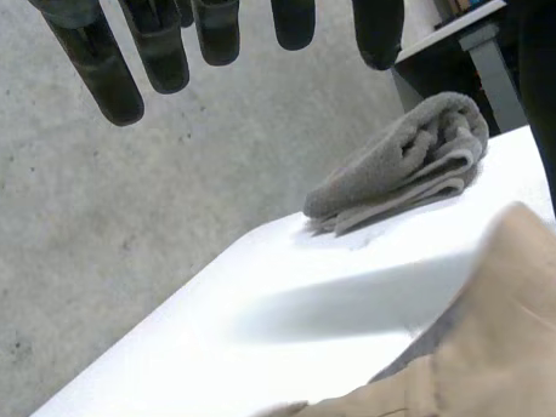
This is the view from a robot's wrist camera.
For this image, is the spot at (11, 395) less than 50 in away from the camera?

yep

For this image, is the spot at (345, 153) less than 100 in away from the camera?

yep

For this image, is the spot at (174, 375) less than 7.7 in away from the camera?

nope

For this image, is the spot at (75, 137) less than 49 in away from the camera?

yep

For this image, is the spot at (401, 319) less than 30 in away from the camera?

yep

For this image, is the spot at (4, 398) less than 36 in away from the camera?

yep

